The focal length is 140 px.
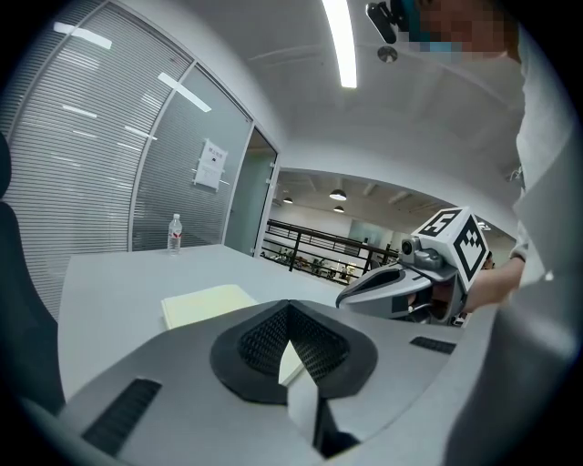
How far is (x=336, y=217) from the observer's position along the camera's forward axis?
474.3cm

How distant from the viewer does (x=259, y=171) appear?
8.021 ft

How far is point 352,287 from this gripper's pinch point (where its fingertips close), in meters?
0.089

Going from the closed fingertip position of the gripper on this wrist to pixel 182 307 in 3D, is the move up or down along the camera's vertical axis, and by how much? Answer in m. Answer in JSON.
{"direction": "down", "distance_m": 0.135}

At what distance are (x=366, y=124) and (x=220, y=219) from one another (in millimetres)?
3002

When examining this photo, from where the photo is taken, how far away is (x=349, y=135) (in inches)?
83.19

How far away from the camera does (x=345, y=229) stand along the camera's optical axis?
183.13 inches

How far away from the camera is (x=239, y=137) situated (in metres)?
1.484

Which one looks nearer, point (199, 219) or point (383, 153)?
point (199, 219)

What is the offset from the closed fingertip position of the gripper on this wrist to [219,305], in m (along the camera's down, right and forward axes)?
(0.169, -0.226, 0.264)

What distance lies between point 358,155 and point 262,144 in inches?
65.78

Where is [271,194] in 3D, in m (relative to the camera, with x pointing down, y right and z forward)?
(-0.750, -0.360, 2.528)

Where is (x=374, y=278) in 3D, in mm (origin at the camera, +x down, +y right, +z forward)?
(59, 113, 163)

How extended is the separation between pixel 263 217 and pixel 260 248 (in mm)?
608

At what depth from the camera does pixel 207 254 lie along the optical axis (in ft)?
2.586

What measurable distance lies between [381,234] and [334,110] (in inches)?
164.21

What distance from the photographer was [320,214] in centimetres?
489.4

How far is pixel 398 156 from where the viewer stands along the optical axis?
5.968ft

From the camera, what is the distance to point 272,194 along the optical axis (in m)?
2.559

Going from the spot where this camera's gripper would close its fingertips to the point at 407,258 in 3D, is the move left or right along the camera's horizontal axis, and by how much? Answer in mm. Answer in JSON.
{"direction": "right", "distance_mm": 148}

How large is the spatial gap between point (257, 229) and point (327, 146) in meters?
2.059

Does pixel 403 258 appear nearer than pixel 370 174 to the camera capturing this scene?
Yes

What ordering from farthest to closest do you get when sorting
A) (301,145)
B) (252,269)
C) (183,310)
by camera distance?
(301,145) → (252,269) → (183,310)

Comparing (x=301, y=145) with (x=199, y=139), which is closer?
(x=199, y=139)

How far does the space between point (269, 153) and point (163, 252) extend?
245.1 centimetres

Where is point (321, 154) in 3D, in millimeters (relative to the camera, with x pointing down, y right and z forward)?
(-1474, 572, 2301)

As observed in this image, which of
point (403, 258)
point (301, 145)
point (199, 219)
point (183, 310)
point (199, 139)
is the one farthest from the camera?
point (301, 145)
